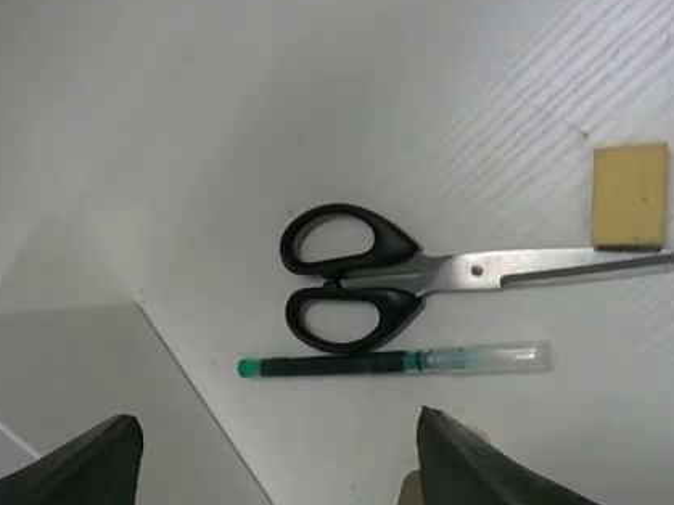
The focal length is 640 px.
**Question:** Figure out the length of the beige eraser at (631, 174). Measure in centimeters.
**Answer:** 3.3 cm.

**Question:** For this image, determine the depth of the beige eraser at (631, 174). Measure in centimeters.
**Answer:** 20.8 cm.

